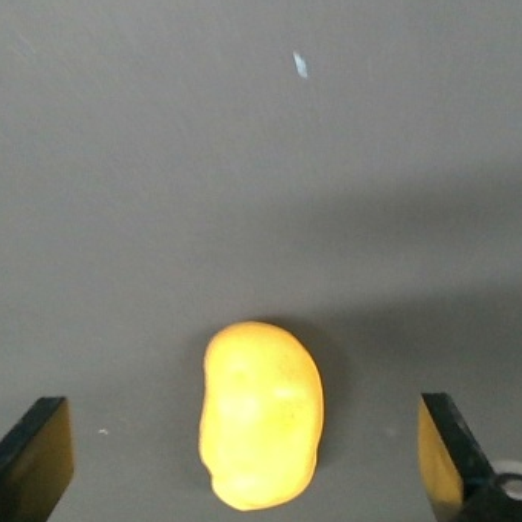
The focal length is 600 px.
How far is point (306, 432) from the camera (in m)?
0.28
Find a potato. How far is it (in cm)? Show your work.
Location: (261, 415)
Edges: (261, 323), (261, 508)
Apparent size = 508 − 323 = 185 px
Physical size ≈ 8.7 cm
Depth = focal length × physical size ÷ apparent size = 600 × 8.7 ÷ 185 = 28.2 cm
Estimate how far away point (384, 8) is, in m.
0.28
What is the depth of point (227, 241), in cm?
30.8
